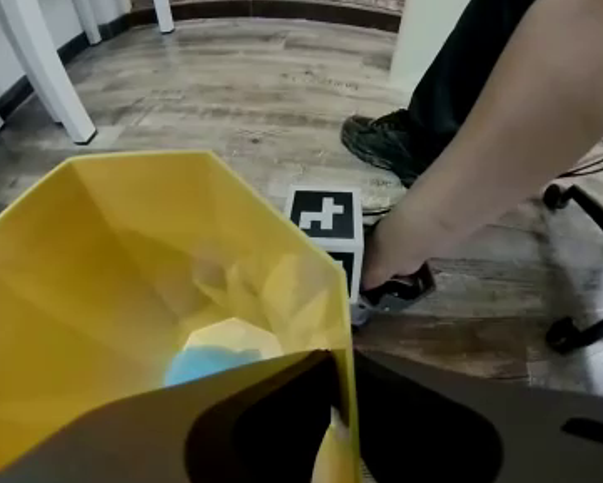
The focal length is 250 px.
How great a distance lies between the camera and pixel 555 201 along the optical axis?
460mm

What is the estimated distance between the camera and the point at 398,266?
21.6 cm

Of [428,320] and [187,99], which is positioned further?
[187,99]

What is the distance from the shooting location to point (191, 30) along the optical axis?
95.9cm

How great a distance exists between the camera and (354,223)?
191 millimetres

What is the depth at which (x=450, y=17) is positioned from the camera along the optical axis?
0.466 metres

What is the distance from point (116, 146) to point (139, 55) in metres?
0.654

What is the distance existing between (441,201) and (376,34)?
1.287 m

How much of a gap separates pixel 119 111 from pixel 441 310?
3.168 feet

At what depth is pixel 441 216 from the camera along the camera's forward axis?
0.172 m

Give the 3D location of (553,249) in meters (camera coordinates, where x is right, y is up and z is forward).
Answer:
(0.585, -0.026, 0.421)

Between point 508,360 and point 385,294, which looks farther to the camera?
point 508,360

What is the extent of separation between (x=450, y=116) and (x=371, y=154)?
0.195m

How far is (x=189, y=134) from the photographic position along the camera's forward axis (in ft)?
1.846

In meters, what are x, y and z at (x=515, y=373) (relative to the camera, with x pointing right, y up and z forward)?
(0.356, -0.233, 0.313)

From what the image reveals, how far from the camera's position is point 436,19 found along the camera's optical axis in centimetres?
49.0

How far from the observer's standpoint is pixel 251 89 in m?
0.666

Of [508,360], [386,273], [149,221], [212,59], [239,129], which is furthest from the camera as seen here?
[212,59]

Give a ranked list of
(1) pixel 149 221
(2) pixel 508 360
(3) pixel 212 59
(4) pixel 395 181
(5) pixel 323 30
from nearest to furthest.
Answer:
(1) pixel 149 221 → (2) pixel 508 360 → (4) pixel 395 181 → (3) pixel 212 59 → (5) pixel 323 30

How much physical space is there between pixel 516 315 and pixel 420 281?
304 mm

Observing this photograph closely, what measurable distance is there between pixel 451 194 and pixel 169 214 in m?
0.196

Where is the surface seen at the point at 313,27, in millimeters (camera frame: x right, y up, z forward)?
(31, 1020, 976)

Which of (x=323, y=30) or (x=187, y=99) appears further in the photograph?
(x=323, y=30)
